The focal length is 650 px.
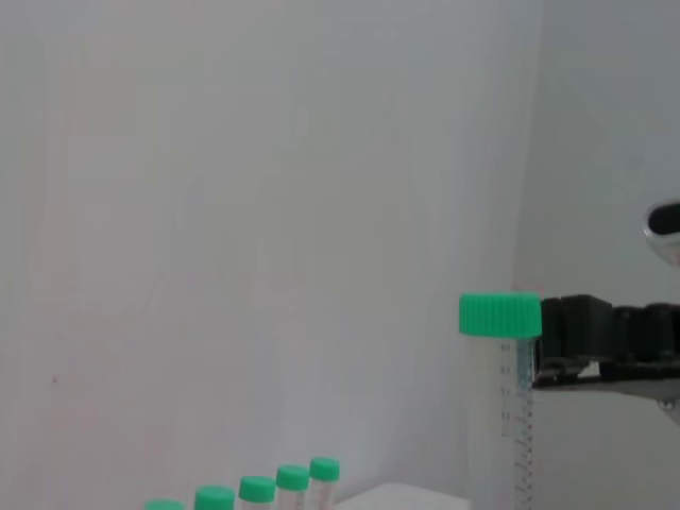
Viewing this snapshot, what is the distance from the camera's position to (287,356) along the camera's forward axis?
634 millimetres

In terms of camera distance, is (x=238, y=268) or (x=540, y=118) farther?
(x=540, y=118)

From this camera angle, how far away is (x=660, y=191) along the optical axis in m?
0.919

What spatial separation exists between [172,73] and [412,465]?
59.6 cm

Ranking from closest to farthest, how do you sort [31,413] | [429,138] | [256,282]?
1. [31,413]
2. [256,282]
3. [429,138]

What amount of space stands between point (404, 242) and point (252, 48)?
0.327 m

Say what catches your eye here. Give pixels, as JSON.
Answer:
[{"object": "tube", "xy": [500, 403]}]

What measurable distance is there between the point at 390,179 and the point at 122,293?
0.374m

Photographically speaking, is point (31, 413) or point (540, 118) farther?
point (540, 118)

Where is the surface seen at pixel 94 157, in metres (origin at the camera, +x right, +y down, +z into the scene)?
(-0.163, -0.068, 0.445)

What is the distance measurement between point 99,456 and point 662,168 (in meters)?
0.818

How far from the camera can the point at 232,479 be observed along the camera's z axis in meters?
0.589

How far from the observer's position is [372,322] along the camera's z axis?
0.752 metres

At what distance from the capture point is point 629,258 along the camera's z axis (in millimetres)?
942

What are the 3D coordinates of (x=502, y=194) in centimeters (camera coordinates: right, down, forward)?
(25.8, -9.6, 98.9)

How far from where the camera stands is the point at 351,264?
2.319 ft

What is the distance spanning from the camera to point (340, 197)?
0.680 m

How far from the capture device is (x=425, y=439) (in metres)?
0.875
